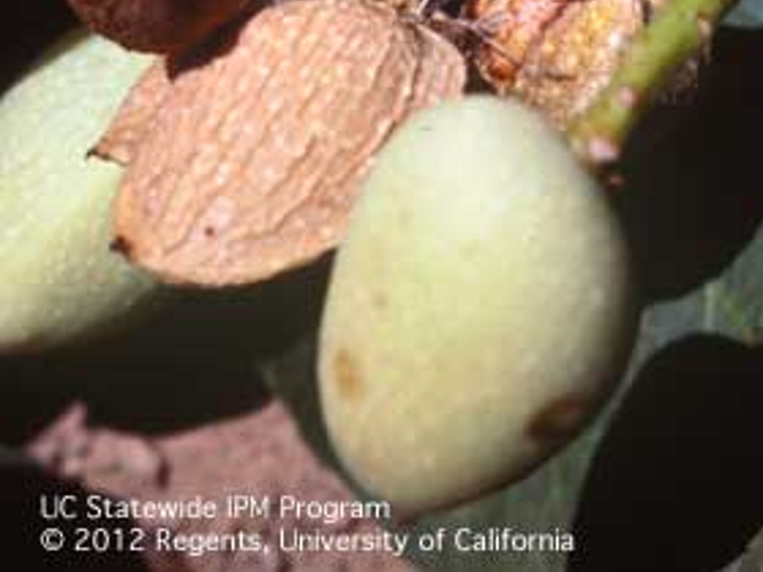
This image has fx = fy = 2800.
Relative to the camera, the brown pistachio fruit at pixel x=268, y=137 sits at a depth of 151 mm.
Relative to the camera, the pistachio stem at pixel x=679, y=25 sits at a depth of 149 mm.
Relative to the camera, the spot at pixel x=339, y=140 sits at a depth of 151 mm.
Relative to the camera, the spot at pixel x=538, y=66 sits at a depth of 160 mm.
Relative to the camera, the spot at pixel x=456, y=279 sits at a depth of 139 mm.
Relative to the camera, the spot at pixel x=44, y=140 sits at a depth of 170 mm.
